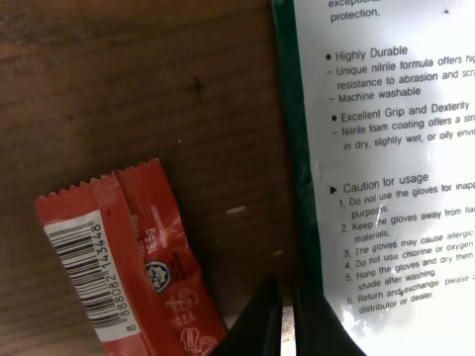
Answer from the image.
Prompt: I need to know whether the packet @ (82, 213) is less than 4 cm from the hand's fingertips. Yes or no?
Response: No

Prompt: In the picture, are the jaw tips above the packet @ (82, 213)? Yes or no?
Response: No

